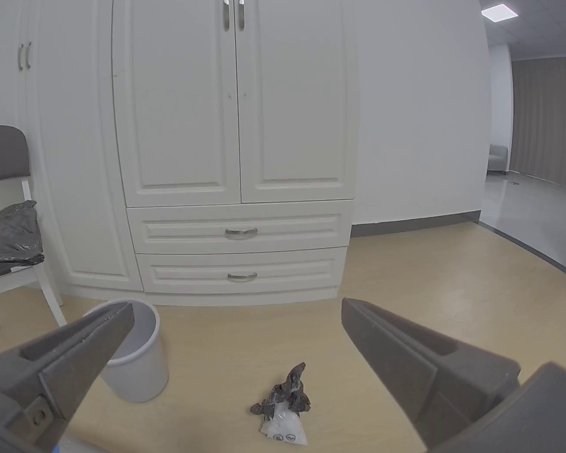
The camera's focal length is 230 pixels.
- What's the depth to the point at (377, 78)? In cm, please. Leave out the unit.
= 114.8
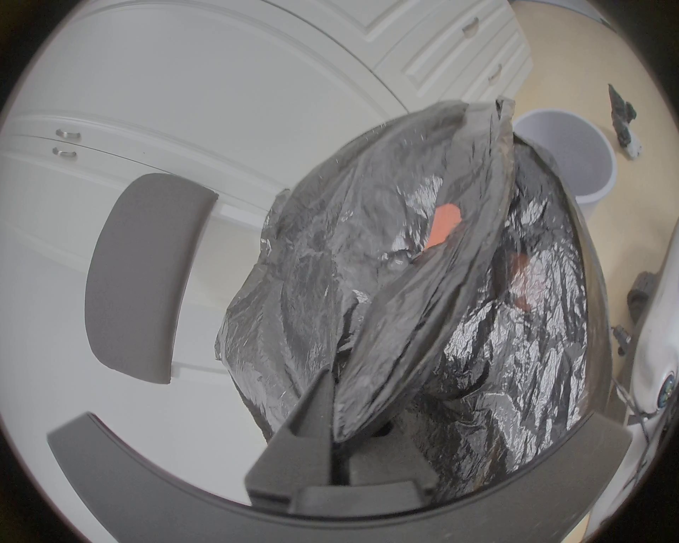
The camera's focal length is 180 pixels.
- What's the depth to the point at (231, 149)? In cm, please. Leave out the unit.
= 29.4
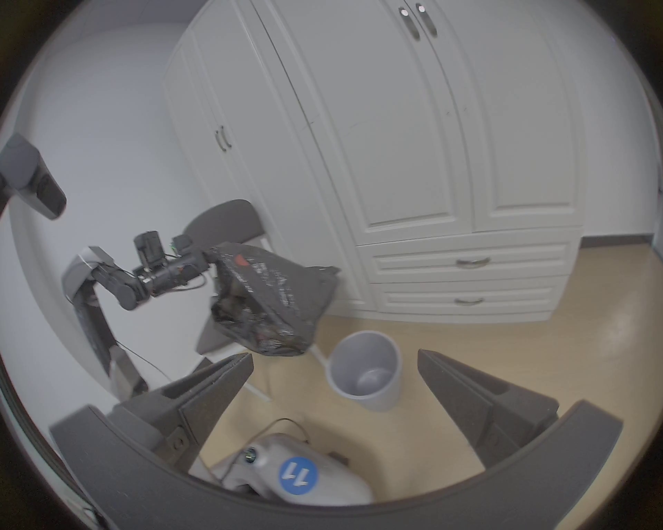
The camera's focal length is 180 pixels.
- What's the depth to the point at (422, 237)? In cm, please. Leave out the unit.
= 52.7
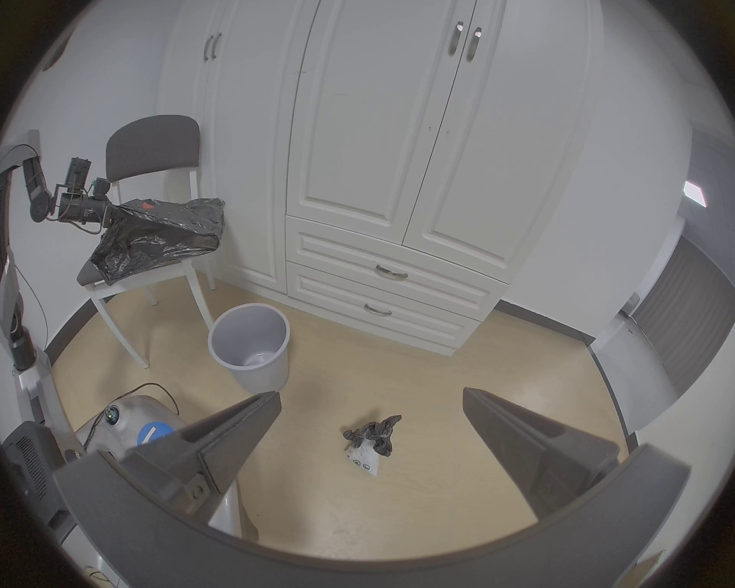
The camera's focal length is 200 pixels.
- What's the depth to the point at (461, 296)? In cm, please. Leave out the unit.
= 65.1
